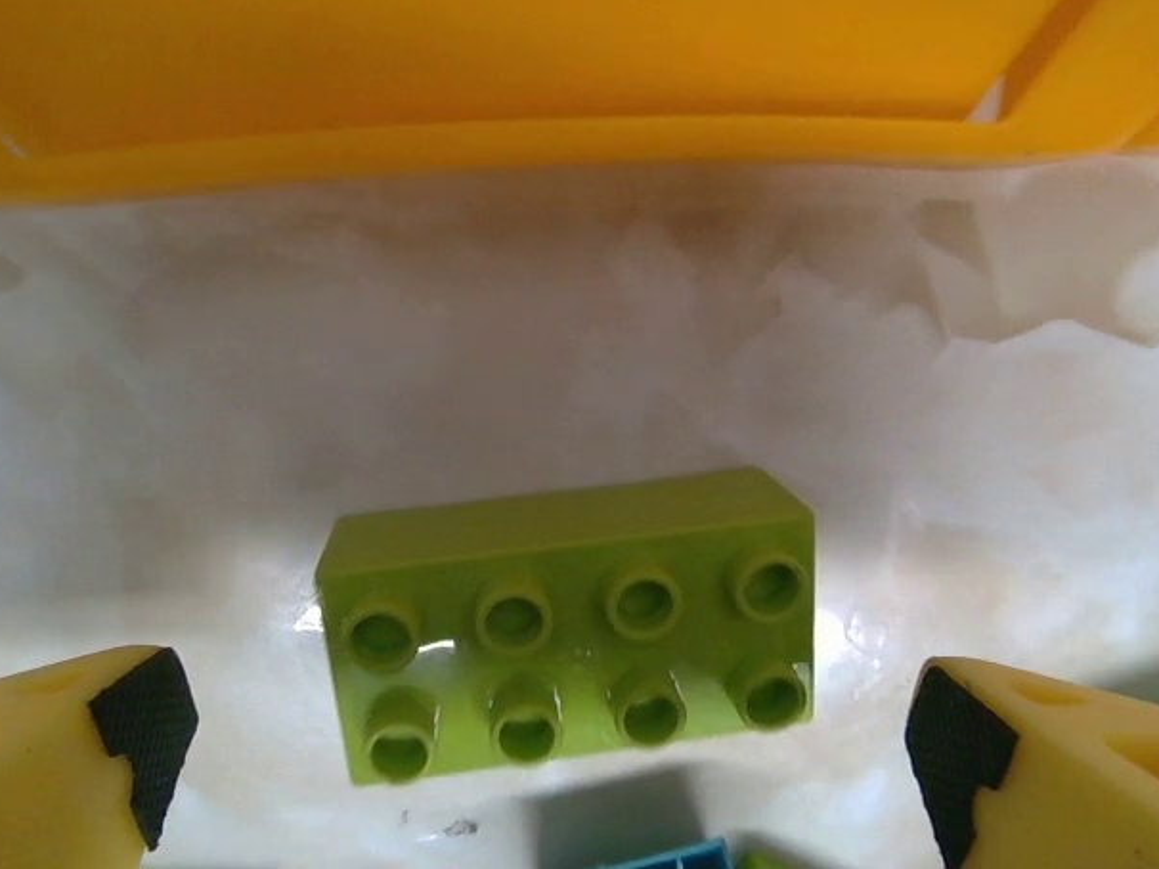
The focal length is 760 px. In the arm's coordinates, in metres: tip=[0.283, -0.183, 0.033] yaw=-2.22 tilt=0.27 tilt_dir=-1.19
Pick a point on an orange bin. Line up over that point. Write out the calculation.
Orange bin: at (515, 46)
Spot straight below the gripper: (544, 682)
Offset right in the picture ≈ -0.006 m
Offset up in the picture ≈ 0.071 m
Picture right, in the arm's axes = (cos(yaw), sin(yaw)) = (cos(-2.22), sin(-2.22)) = (-0.605, -0.797)
Picture up, in the arm's axes = (-sin(yaw), cos(yaw)) = (0.797, -0.605)
Move = offset right · picture right + offset up · picture up = -0.006 · (-0.605, -0.797) + 0.071 · (0.797, -0.605) = (0.060, -0.038) m
Target = tip + move = (0.283, -0.183) + (0.060, -0.038) = (0.343, -0.221) m
Length of the move = √(0.060² + (-0.038)²) = 0.071 m
Lined up before the move (within 0.02 m)? 0.071 ≥ 0.02, so no
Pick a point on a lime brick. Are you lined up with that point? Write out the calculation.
Lime brick: at (572, 621)
Spot straight below the gripper: (544, 682)
Offset right in the picture ≈ 0.003 m
Offset up in the picture ≈ 0.007 m
Picture right, in the arm's axes = (cos(yaw), sin(yaw)) = (cos(-2.22), sin(-2.22)) = (-0.605, -0.797)
Picture up, in the arm's axes = (-sin(yaw), cos(yaw)) = (0.797, -0.605)
Move = offset right · picture right + offset up · picture up = 0.003 · (-0.605, -0.797) + 0.007 · (0.797, -0.605) = (0.004, -0.007) m
Target = tip + move = (0.283, -0.183) + (0.004, -0.007) = (0.287, -0.190) m
Length of the move = √(0.004² + (-0.007)²) = 0.008 m
Lined up (within 0.02 m)? 0.008 < 0.02, so yes
